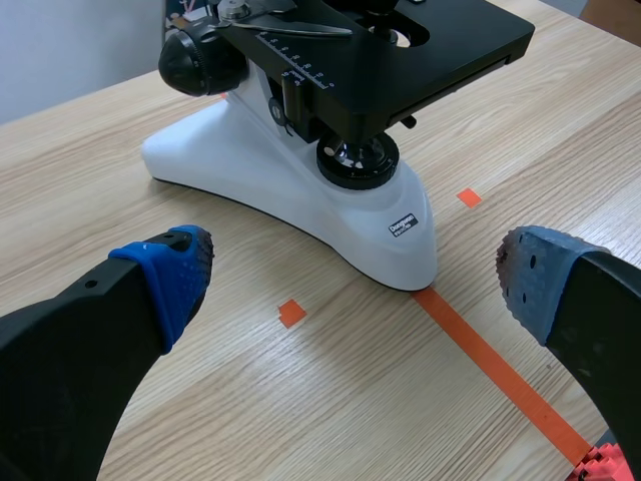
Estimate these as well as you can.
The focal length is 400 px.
Prompt: Is the spot at pixel (416, 441) more distant from the camera than 13cm? Reply YES or NO.
Response: YES

Prompt: Is the spot at pixel (242, 235) more distant from the camera than 17cm? Reply YES or NO.
Response: YES

Prompt: Is the spot at pixel (427, 282) more distant from the camera than 24cm? Reply YES or NO.
Response: YES

Prompt: Is the spot at pixel (158, 317) more distant from the camera than 20cm? Reply YES or NO.
Response: NO

